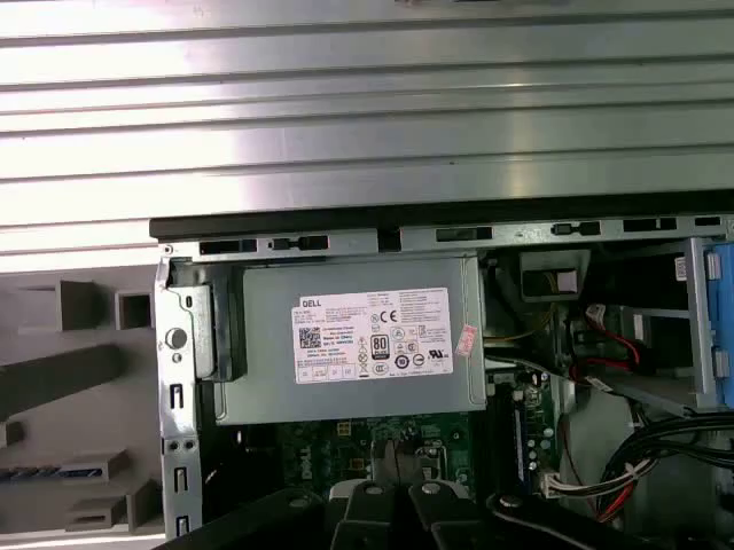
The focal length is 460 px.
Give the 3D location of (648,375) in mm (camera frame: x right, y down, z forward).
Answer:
(181, 61, 288)

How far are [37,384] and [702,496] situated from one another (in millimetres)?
513

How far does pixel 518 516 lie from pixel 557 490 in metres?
0.280

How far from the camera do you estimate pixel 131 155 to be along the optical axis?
1.245 feet

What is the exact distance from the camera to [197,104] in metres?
0.382

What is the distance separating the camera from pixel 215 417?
221 mm

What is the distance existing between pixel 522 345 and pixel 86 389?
1.177 ft

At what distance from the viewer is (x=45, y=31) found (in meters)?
0.380

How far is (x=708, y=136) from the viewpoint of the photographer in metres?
0.393

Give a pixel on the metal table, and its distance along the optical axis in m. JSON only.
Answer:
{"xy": [367, 115], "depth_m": 0.385}

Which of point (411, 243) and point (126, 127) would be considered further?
point (126, 127)

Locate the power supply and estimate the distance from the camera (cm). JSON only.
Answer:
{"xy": [357, 337], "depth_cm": 22.2}

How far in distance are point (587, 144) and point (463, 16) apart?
0.507 feet

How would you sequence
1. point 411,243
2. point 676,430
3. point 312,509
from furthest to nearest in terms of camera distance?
point 676,430 → point 411,243 → point 312,509

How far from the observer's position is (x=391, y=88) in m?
0.386

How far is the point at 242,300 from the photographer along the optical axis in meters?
0.221

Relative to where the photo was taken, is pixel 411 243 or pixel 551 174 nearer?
pixel 411 243

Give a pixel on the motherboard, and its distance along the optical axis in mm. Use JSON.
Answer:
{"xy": [343, 441], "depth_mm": 359}

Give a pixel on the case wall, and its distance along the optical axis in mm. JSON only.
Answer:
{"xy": [179, 379], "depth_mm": 207}

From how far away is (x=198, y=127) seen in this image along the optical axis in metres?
0.381

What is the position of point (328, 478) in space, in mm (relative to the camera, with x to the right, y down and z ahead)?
(-30, 157, 358)

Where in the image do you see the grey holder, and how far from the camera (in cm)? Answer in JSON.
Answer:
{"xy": [70, 379], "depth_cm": 31.0}
